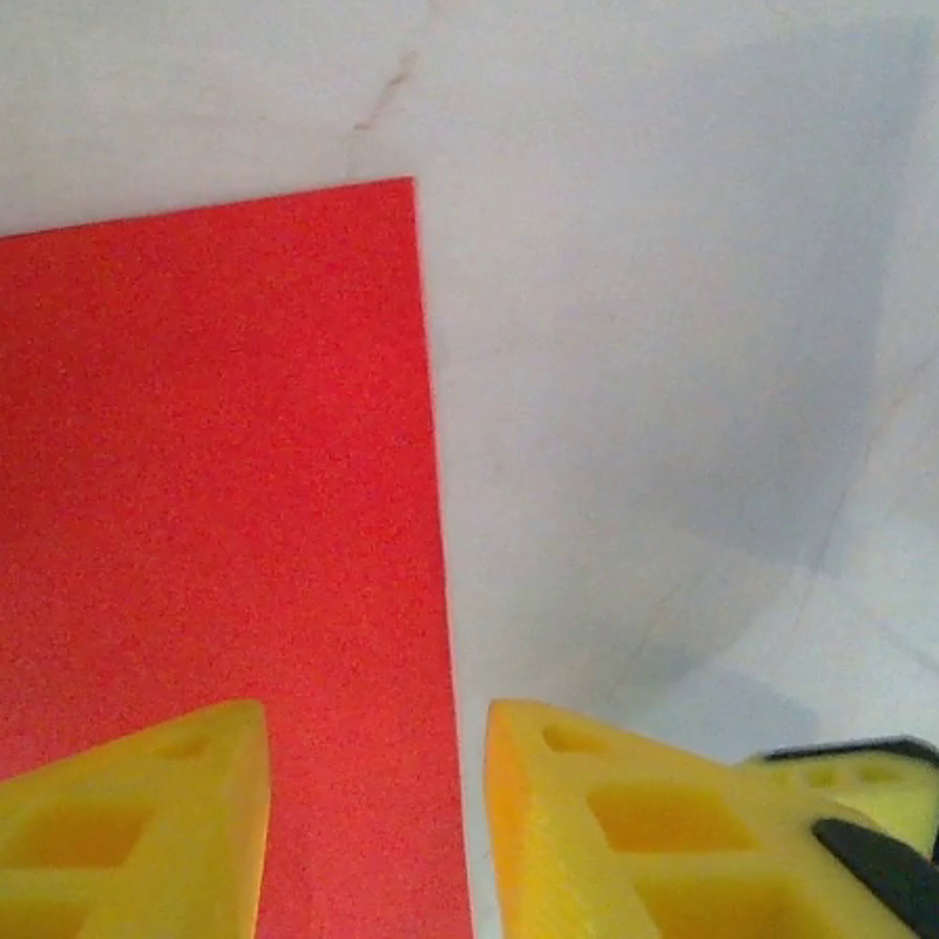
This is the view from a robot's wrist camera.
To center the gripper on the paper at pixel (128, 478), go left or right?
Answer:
left
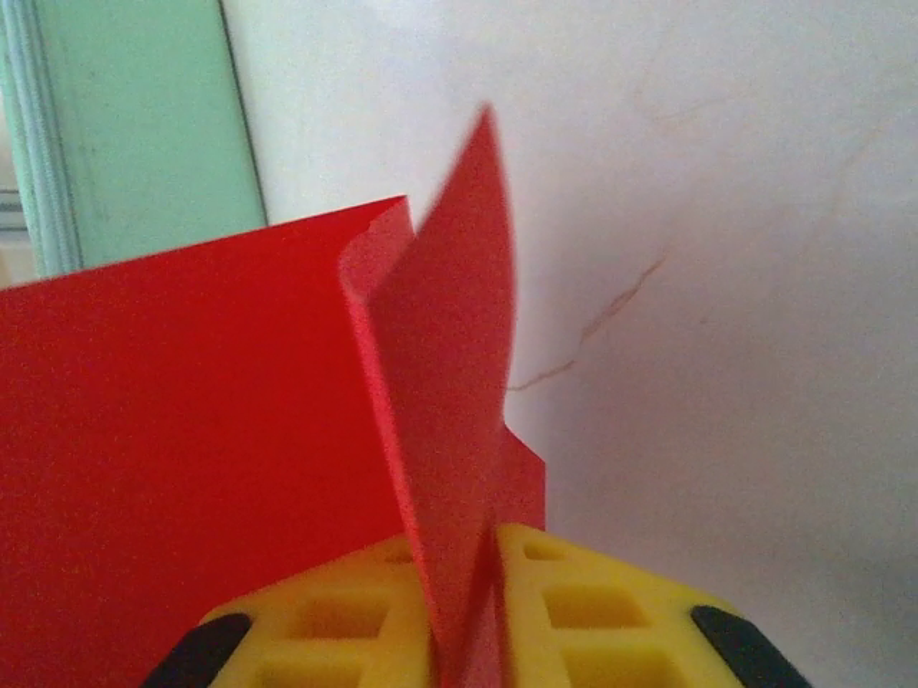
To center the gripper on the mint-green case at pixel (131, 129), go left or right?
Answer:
left
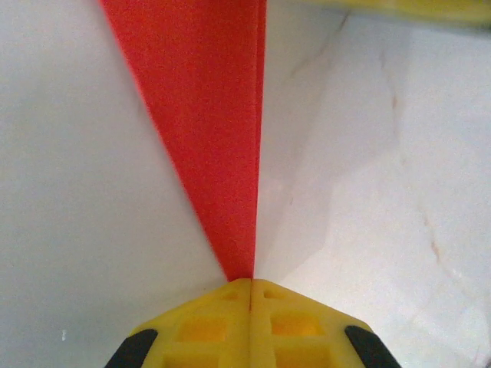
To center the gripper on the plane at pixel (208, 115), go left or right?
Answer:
left
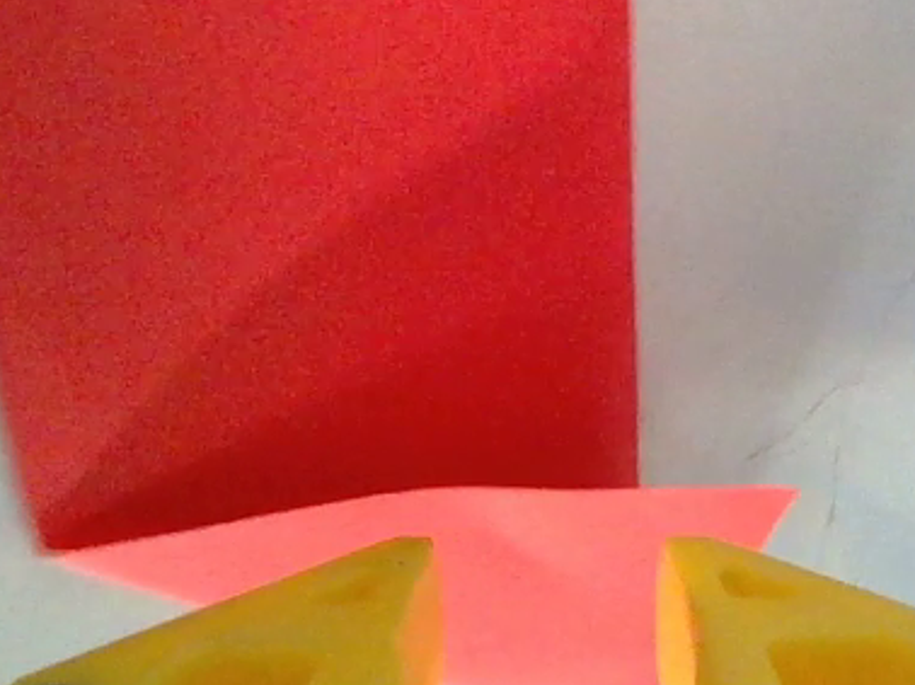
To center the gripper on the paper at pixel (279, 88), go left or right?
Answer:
left
